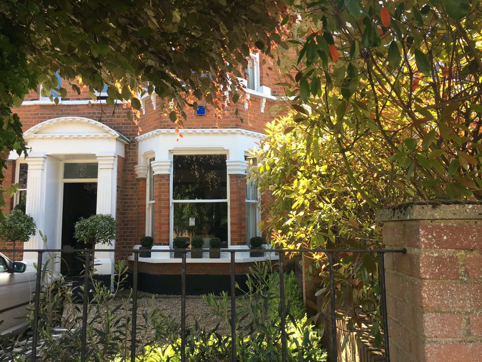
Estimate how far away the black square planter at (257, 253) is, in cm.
778.1
